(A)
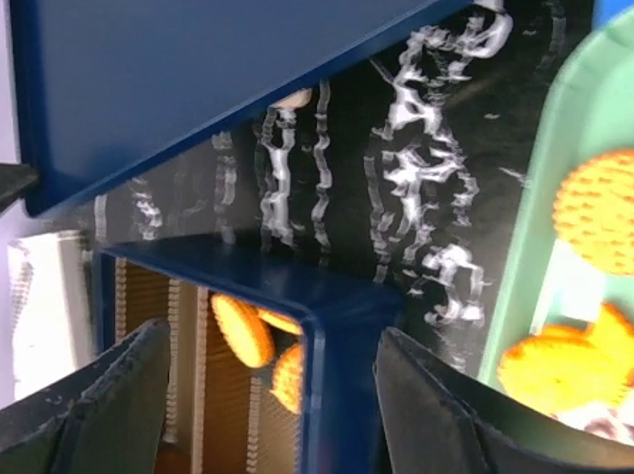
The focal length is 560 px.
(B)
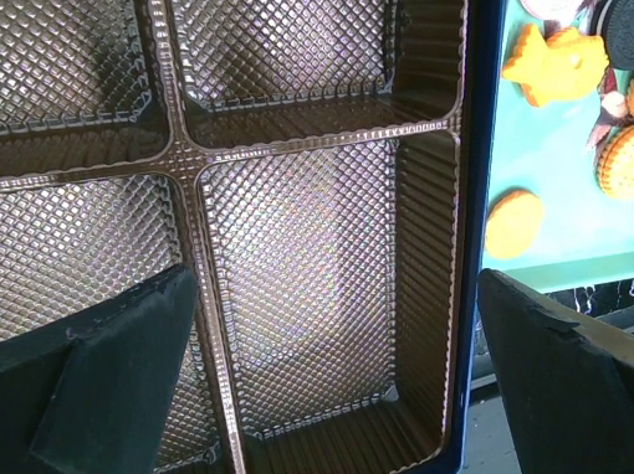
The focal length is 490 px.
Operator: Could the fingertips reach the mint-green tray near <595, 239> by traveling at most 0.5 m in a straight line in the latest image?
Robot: yes
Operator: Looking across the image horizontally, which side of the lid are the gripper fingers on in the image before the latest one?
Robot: right
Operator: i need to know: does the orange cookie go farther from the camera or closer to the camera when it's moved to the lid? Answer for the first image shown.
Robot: farther
